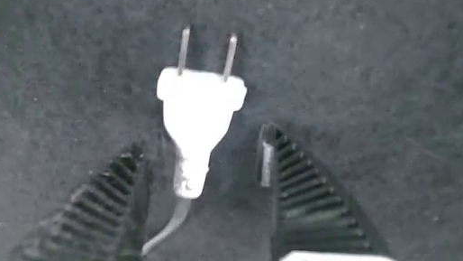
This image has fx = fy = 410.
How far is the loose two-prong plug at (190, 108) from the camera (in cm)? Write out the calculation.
True span ~ 2.3 cm
Endpoints: (157, 92), (228, 126)
Span in the image = sqrt((228 - 157)**2 + (126 - 92)**2) = 79 px
Depth = focal length * true span / span in the image = 410 * 2.3 / 79 = 11.9 cm
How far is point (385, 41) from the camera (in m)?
0.11
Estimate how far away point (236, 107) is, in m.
0.12
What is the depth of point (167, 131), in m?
0.13
